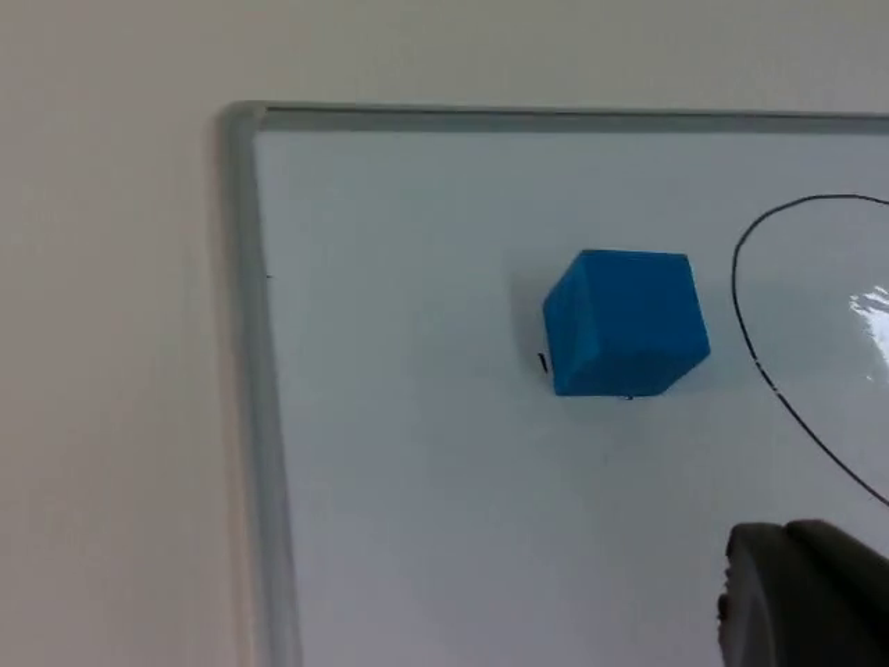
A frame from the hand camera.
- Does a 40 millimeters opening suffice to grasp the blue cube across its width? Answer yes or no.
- no
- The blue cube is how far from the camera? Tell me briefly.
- From the viewpoint of this photo, the blue cube is 349 millimeters away.
